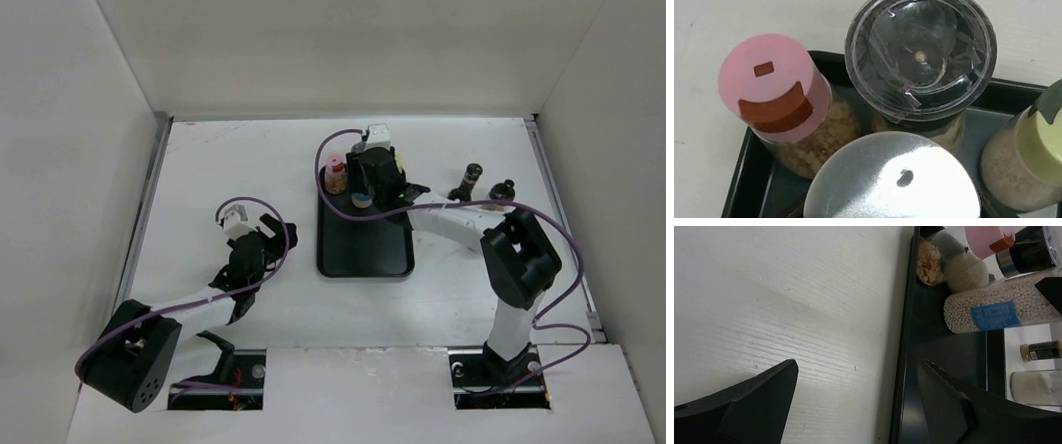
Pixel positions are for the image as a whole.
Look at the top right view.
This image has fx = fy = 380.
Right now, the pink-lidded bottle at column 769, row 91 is 3.3 inches from the gripper tips.
